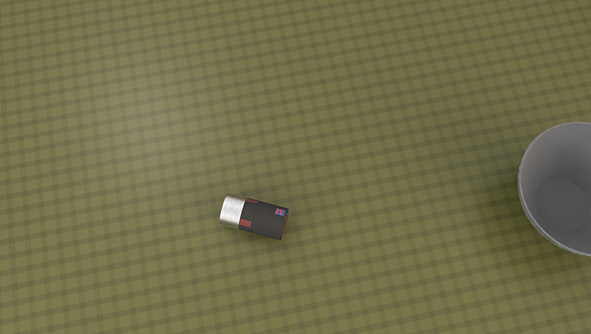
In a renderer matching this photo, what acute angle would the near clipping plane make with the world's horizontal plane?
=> 19°
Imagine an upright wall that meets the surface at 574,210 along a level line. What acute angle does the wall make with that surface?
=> 90°
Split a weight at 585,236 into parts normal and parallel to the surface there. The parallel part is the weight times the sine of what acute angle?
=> 52°
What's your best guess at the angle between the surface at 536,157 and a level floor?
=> 58°
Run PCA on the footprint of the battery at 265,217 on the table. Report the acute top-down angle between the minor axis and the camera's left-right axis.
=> 77°
